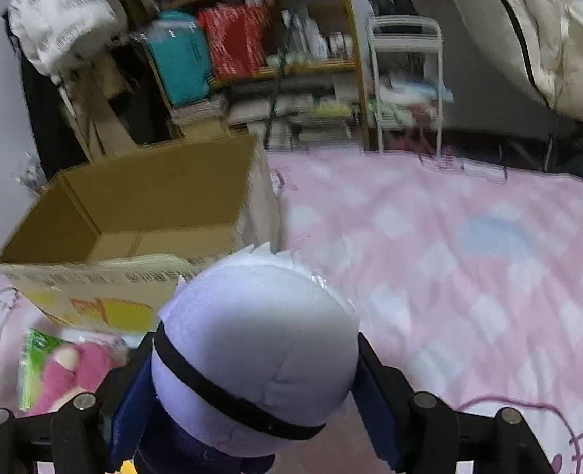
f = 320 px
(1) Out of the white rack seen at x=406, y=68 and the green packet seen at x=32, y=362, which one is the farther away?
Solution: white rack
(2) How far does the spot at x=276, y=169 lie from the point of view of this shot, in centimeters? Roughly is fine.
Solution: 44
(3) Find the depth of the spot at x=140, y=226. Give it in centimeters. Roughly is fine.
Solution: 35
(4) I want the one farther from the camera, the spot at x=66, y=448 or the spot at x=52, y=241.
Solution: spot at x=52, y=241
